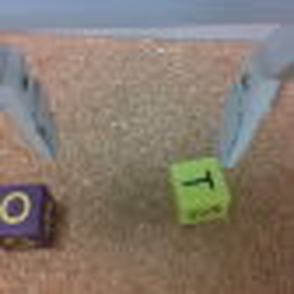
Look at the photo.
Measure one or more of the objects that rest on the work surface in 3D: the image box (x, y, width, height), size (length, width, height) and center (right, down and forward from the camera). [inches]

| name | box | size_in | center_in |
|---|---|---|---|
| yellow-green letter cube | [172, 158, 59, 66] | [1.4, 1.4, 1.4] | [1.4, 1.3, 10.6] |

